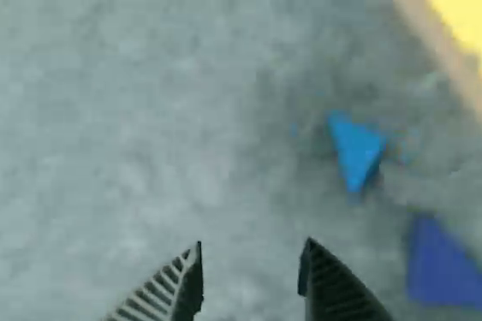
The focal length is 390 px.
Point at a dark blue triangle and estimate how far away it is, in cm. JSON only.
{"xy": [443, 270], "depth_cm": 19.7}
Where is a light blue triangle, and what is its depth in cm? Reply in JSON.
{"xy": [356, 149], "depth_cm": 20.7}
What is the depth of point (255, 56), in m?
0.229
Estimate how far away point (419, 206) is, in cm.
20.7
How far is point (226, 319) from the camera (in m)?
0.228
